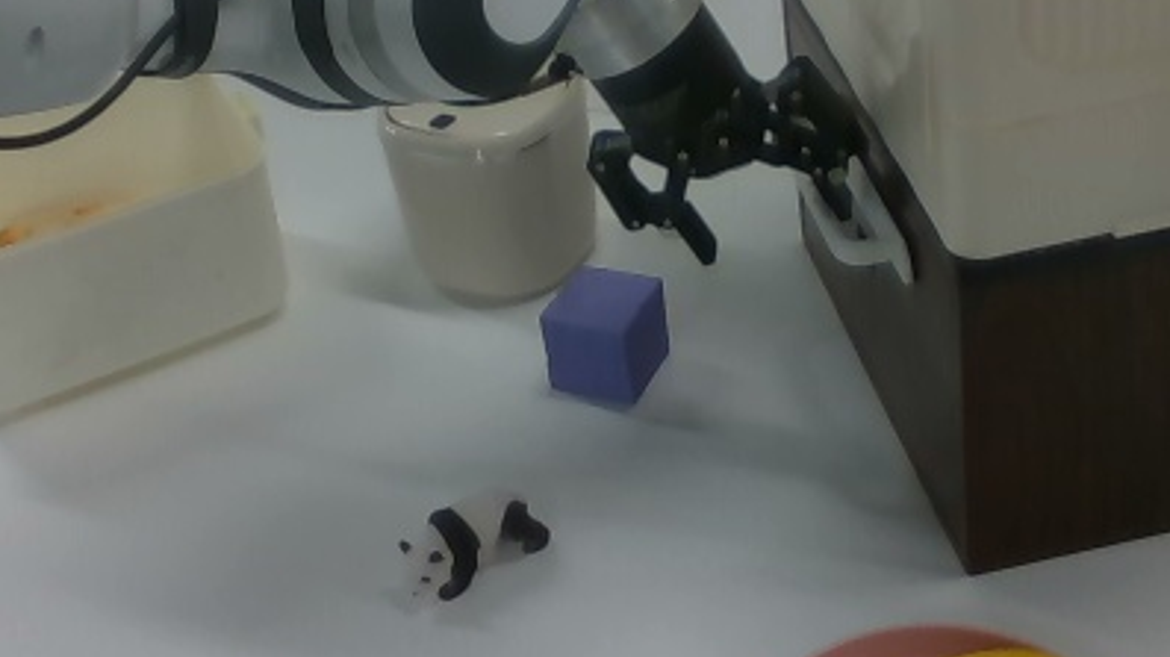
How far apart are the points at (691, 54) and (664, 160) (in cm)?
8.9
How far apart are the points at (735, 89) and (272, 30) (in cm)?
24.9
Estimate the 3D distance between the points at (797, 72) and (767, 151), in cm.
4.7
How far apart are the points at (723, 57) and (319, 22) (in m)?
0.225
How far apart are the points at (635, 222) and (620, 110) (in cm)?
10.4
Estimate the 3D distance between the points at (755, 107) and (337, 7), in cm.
24.9
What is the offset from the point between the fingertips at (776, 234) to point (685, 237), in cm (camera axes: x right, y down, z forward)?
-5.4, 0.2, -0.4
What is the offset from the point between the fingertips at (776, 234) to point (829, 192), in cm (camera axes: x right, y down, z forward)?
2.6, -2.4, -4.3
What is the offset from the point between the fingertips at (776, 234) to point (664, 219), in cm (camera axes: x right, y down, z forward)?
-6.6, -0.9, -1.4
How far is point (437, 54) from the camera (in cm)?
81.1
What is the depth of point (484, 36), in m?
0.812
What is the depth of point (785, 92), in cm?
96.8
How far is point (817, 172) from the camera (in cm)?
99.4
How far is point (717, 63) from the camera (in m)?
0.948
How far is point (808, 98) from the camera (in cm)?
95.9
